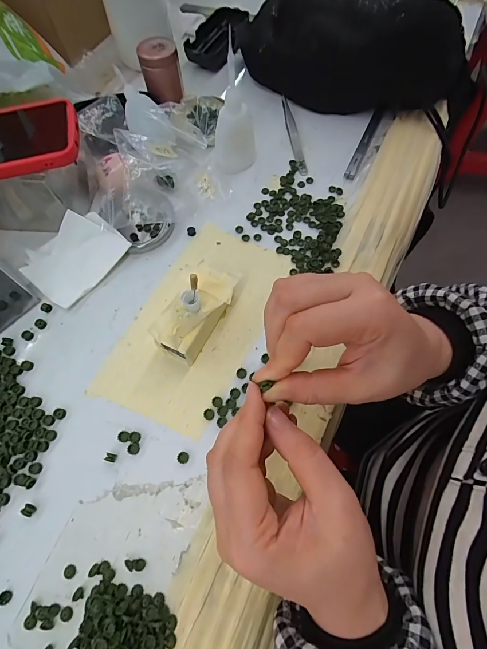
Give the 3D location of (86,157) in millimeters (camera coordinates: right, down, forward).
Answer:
(-175, -187, 372)

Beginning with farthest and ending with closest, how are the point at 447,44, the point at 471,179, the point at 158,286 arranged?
the point at 471,179 > the point at 447,44 > the point at 158,286

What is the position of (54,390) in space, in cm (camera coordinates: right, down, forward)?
(-16.2, 5.6, 28.6)

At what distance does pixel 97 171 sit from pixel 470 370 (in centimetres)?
39.3

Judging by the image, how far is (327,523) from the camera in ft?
0.536

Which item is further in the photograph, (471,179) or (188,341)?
(471,179)

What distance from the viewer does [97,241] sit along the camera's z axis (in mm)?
327

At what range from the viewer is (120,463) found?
0.262 m

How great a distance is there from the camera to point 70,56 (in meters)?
0.459

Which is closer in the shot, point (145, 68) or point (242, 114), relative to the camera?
point (242, 114)

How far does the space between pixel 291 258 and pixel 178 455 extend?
20.8cm

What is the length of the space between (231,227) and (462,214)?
1.462 m

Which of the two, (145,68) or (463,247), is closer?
(145,68)

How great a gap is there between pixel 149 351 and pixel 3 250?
0.641ft

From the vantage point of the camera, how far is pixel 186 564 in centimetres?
23.3

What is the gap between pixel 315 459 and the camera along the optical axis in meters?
0.174

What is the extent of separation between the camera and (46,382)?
289 millimetres

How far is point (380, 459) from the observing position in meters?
0.343

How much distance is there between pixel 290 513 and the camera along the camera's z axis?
0.567ft

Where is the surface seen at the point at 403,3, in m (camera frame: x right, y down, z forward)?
(0.155, -0.312, 0.324)

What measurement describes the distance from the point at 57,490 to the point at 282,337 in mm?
217

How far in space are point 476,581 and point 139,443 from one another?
22.3 centimetres

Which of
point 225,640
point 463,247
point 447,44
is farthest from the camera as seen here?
point 463,247
